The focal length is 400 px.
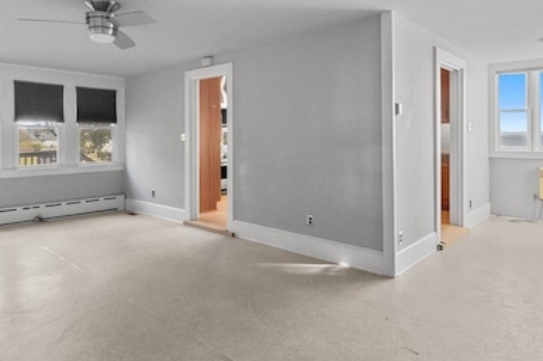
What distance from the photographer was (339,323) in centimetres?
286

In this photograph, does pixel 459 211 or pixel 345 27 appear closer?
pixel 345 27

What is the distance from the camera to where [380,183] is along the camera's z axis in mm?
3933

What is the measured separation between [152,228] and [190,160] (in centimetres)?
117

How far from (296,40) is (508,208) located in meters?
4.46

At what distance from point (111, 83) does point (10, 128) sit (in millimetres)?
1858

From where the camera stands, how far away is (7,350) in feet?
8.03

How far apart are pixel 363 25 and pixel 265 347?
10.2 feet

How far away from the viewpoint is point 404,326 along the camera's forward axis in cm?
283

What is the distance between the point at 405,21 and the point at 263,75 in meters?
1.74

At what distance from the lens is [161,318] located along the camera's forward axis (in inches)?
115

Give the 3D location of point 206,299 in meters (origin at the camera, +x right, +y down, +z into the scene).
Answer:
(-0.54, 0.98, 3.27)

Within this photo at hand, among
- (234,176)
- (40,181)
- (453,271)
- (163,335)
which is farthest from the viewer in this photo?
(40,181)

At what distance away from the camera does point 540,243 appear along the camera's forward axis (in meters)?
4.94

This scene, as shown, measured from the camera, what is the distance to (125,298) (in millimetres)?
3266

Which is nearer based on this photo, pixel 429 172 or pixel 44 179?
pixel 429 172

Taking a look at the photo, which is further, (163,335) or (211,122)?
(211,122)

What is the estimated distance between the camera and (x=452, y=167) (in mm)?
5644

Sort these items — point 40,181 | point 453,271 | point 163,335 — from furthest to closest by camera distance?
1. point 40,181
2. point 453,271
3. point 163,335

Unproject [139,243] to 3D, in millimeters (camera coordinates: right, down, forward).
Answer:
(-1675, 795, 5005)

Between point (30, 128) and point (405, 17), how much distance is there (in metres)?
5.85

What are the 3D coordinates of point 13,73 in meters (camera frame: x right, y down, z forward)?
(-4.02, -1.67, 5.99)

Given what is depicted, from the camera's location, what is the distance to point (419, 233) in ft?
14.3
